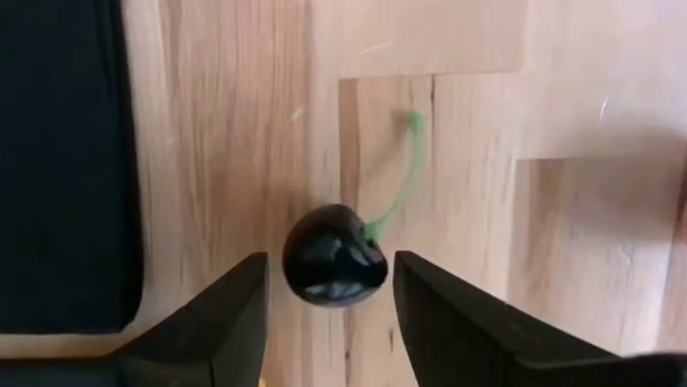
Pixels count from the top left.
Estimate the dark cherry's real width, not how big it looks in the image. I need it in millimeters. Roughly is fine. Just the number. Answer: 22
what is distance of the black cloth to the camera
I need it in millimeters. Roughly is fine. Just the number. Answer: 107
